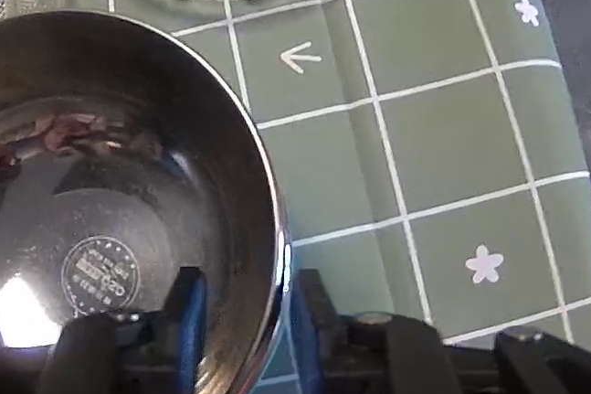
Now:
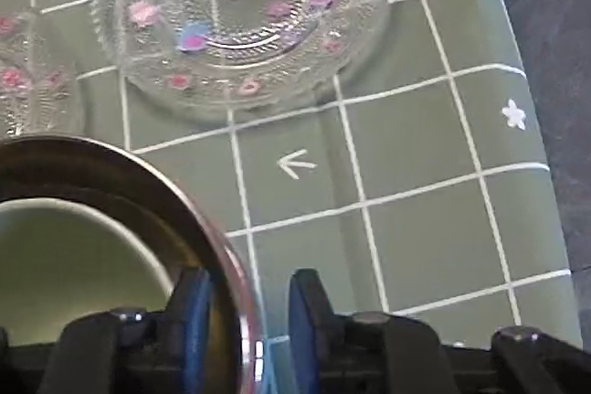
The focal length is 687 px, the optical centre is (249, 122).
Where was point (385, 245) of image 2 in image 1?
[398, 141]
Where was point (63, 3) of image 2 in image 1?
out of view
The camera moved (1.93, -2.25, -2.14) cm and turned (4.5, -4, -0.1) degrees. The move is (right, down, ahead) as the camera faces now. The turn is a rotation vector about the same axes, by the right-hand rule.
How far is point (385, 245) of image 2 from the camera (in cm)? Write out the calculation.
In image 1: (398, 141)
Lens distortion: small
With the camera's turn undone = (398, 141) rotated by (-4.5, 4, 0.1) degrees = (450, 196)
Parallax in x = 450 - 385 = 65 px
Pixels from centre = 450 - 249 = 201 px
Depth = (focal length × move right - pixels from centre × move ahead) / parallax = (687 × 1.93 - 201 × (-2.14)) / 65 = (1325.91 - (-430.14)) / 65 = 1756.05 / 65 = 27.0 cm
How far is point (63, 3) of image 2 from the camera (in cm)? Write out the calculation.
In image 1: out of view, so can't triangulate
Depth ≈ 35.7 cm
